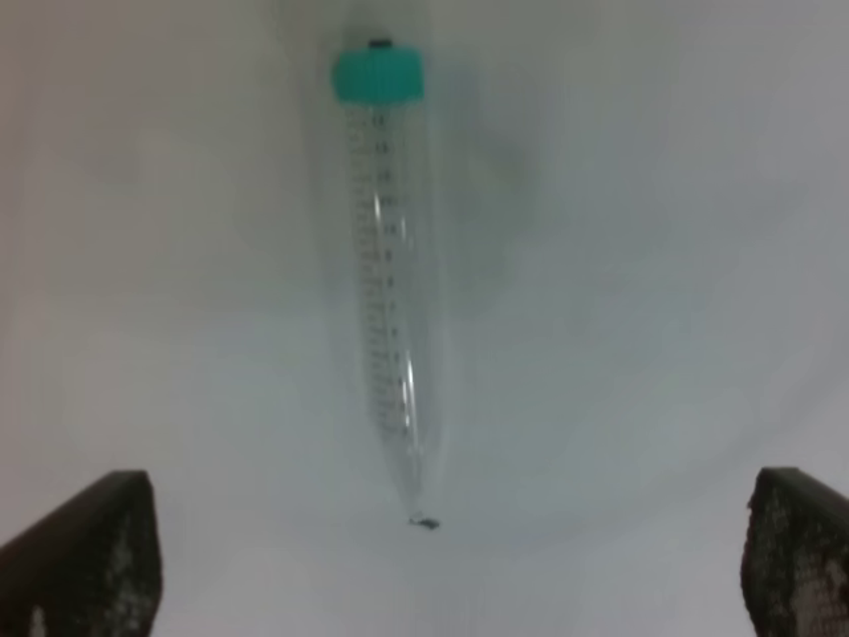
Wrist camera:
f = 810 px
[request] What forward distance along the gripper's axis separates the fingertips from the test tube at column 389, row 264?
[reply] about 3.7 inches
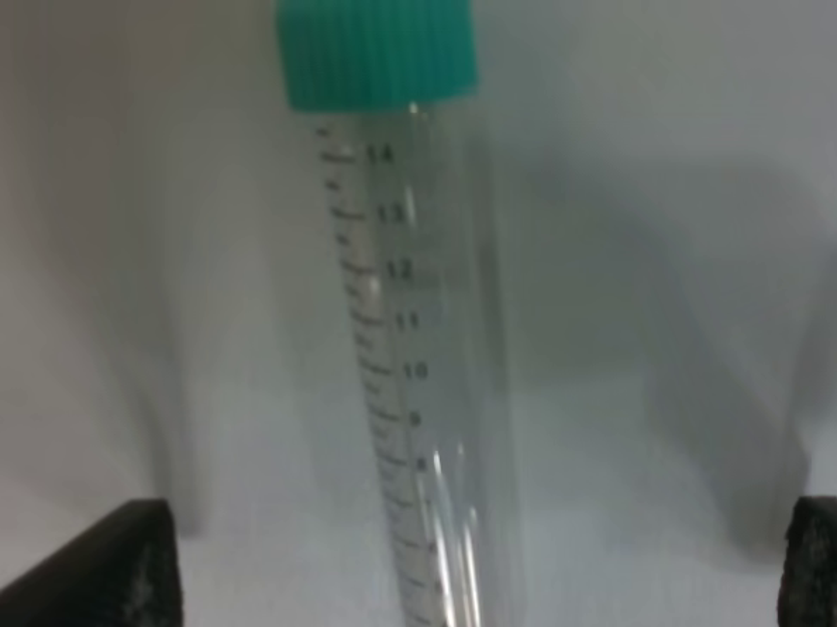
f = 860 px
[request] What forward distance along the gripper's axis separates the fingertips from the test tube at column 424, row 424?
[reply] about 0.3 inches
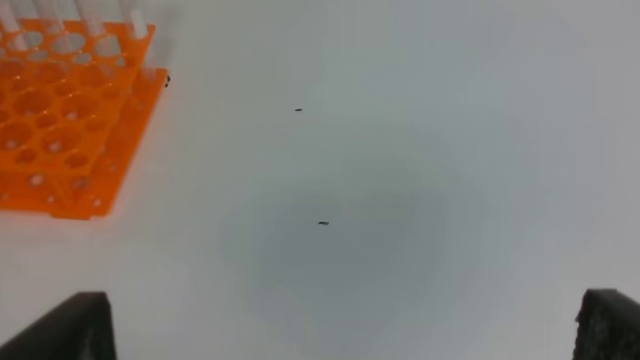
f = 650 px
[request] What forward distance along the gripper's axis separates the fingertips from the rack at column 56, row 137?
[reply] about 13.5 inches
